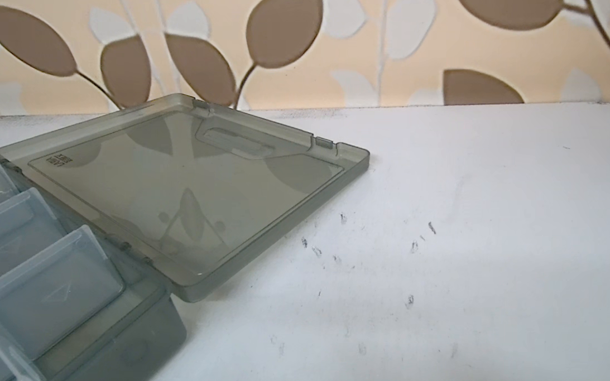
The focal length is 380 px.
**Estimate the distance that separates the point at (574, 352) and the point at (66, 313). I need it in inches.**
about 11.9 inches

**Looking at this photo, what's the depth of the point at (99, 134)? I need it in inches.**
about 17.7 inches

**What distance is the point at (66, 293) from the camera at? I need it in inches.**
about 9.8 inches

**Can you see whether the point at (66, 313) or the point at (153, 210) is farther from the camera?**
the point at (153, 210)

**The point at (446, 76) vs the point at (574, 352), which is nearer the lens?**
the point at (574, 352)

